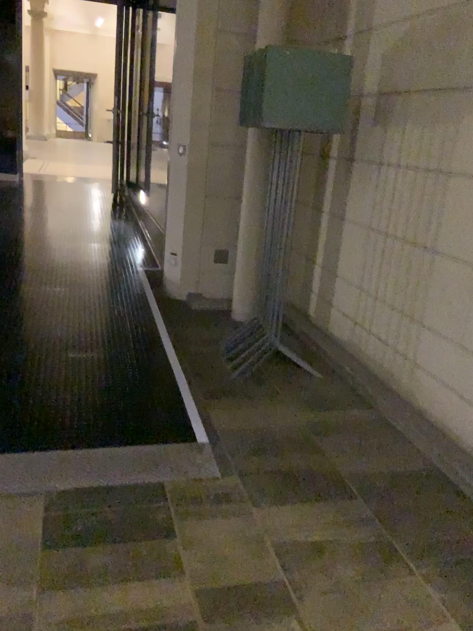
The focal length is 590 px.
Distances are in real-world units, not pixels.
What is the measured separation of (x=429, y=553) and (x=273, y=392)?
4.52ft

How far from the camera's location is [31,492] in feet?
7.30

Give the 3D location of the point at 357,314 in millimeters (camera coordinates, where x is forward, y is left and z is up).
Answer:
(3911, -798, 10)

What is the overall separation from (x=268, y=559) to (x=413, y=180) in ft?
7.22

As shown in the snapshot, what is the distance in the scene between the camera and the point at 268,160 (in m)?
4.11

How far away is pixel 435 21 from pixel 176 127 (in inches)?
87.3

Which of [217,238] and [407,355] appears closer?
[407,355]

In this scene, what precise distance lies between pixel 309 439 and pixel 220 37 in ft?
10.2

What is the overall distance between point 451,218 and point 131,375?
72.4 inches

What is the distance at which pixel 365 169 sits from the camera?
380cm

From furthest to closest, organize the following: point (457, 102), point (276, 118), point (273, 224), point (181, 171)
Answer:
point (181, 171)
point (273, 224)
point (276, 118)
point (457, 102)

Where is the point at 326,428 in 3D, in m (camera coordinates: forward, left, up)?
(2.96, -0.45, -0.56)

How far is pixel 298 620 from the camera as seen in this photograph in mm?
1767

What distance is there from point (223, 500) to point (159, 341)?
158 cm

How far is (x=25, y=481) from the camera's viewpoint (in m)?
2.27

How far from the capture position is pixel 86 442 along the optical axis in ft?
8.42

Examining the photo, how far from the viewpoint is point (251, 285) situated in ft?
14.4

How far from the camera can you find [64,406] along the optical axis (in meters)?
2.82

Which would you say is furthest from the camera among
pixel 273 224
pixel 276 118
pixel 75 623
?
pixel 273 224

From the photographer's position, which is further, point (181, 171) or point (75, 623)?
point (181, 171)

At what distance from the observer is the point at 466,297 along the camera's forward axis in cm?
281

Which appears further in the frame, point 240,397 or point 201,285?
point 201,285

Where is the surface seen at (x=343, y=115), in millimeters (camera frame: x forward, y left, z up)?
(3694, -671, 1252)
